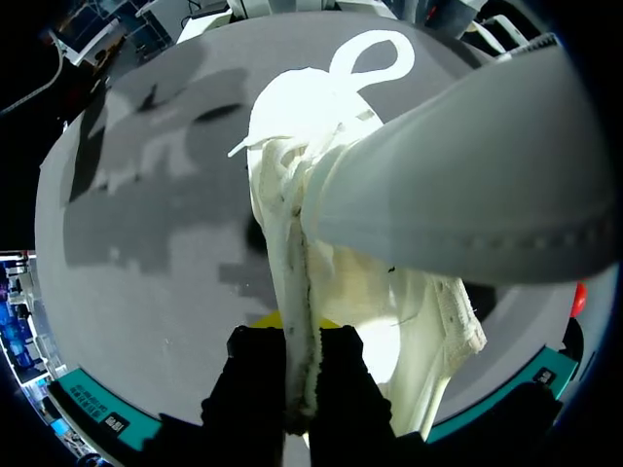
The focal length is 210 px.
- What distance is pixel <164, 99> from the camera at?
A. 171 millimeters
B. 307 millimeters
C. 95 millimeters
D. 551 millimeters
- A
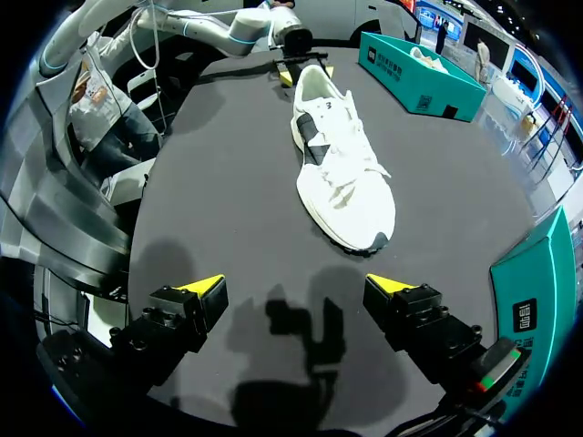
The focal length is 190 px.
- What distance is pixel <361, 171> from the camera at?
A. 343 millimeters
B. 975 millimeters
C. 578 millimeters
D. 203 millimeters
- D
